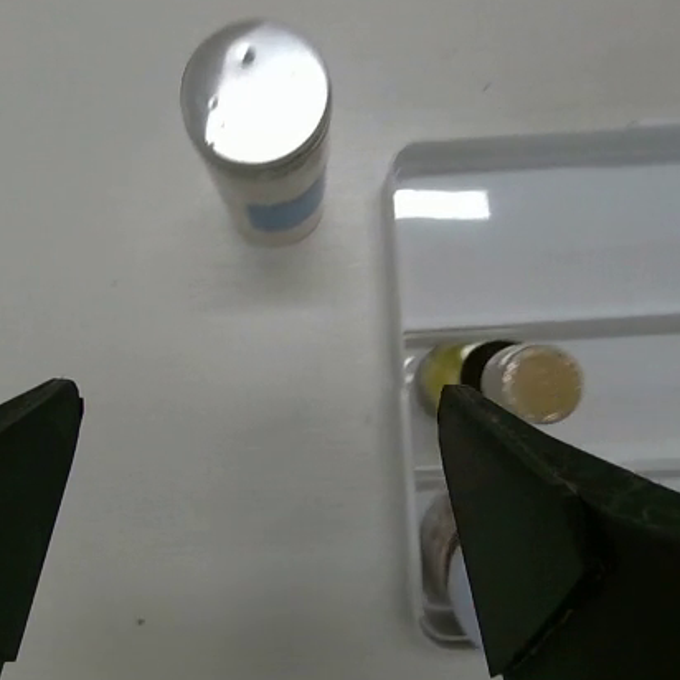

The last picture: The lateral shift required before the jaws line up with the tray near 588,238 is 18 cm to the right.
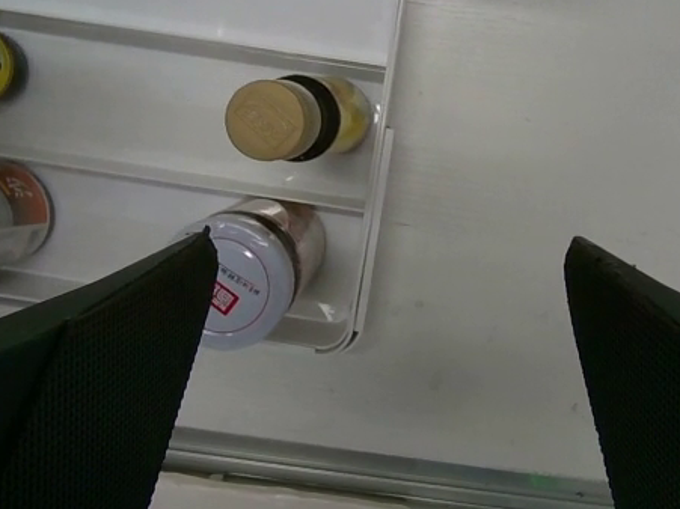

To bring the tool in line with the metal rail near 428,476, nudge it right.
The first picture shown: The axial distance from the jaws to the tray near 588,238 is 20 cm.
